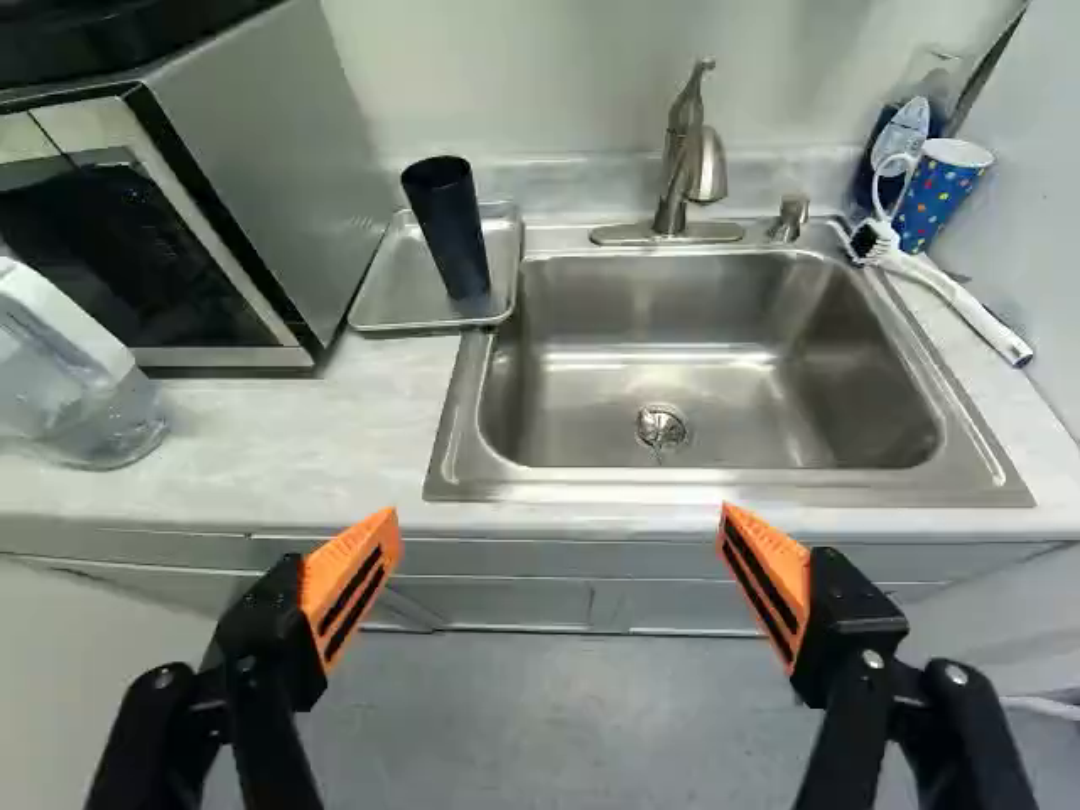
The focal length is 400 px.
With the least rotation, the arm should get the blue cup at (950, 167) off the edge of the image. Should the camera yaw right or left?
Answer: left
If the dark cup at (451, 228) and the faucet exchange spots in this image, where does the dark cup at (451, 228) sit relative to the faucet, left or right?
Answer: right
Counting the dark cup at (451, 228) and the faucet, how many lie further right in the image than the faucet: none or one?
Answer: none
